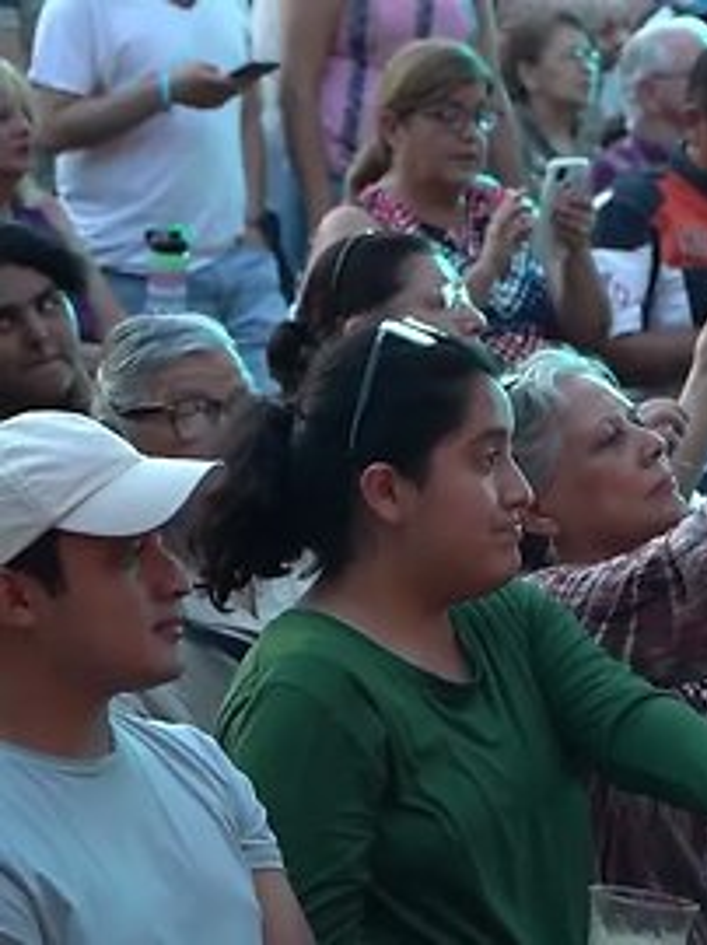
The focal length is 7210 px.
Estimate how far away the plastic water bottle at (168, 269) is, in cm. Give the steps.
Edge pixels: (168, 226), (168, 313)
Real span ≈ 20.4 cm
Span in pixels = 313 - 226 = 87 px
Distance from the camera = focal length × real span / span in pixels = 7210 × 20.4 / 87 = 1690.6 cm
